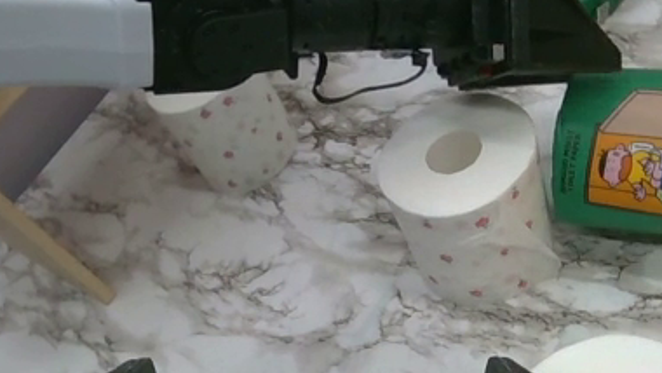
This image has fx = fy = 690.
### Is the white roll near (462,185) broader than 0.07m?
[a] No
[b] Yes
b

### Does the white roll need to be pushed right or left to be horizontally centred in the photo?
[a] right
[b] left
b

